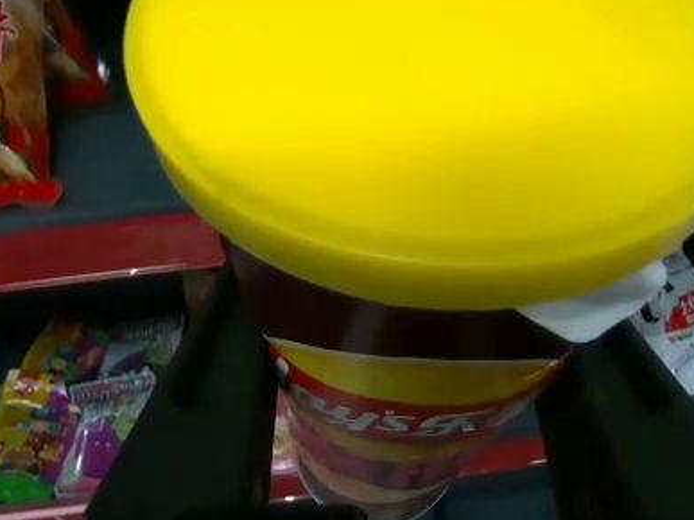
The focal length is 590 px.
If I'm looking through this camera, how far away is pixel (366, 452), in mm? 100 mm.
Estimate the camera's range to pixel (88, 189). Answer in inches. Depth: 16.5 in.
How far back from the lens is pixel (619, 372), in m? Around 0.080 m.
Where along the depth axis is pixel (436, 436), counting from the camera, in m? Looks like 0.090 m.
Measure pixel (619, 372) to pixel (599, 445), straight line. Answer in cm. About 1.2 cm.
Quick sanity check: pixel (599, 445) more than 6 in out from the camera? No.
